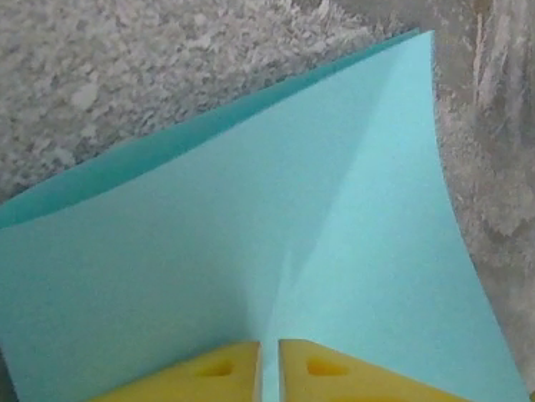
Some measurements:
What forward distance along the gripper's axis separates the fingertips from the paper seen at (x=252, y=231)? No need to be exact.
about 0.01 m
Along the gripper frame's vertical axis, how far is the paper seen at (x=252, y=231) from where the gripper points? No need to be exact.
up by 0.02 m
